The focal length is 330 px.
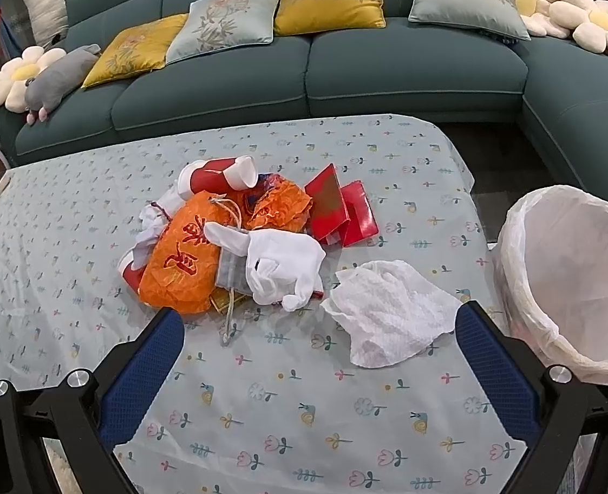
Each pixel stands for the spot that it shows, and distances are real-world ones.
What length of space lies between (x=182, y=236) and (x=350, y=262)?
0.600 feet

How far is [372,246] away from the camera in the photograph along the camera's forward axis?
371mm

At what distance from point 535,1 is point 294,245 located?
150.5 centimetres

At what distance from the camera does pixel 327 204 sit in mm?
372

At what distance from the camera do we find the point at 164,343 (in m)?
0.103

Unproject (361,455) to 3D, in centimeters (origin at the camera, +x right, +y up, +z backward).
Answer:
(4.5, -17.7, -23.8)

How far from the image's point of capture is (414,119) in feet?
1.693

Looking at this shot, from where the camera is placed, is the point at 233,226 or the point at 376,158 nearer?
the point at 233,226

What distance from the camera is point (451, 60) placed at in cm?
78.6

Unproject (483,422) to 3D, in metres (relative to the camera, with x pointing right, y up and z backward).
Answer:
(0.152, -0.158, -0.230)

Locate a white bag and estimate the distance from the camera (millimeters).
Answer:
(587, 279), 371 millimeters

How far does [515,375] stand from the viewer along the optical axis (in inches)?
2.86

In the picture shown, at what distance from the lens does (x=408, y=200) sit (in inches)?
15.82

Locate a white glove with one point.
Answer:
[278, 263]

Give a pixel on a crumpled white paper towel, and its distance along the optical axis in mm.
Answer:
(392,317), 301 mm

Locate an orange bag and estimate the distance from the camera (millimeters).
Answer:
(183, 263), 329 millimeters

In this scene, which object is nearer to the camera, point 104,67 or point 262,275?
point 262,275

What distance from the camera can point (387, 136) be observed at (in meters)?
0.495

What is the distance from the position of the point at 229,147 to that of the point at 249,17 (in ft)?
2.475

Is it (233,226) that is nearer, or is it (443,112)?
(233,226)

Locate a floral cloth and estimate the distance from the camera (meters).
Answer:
(289,426), 0.263 meters

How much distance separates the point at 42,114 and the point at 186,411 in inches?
53.73
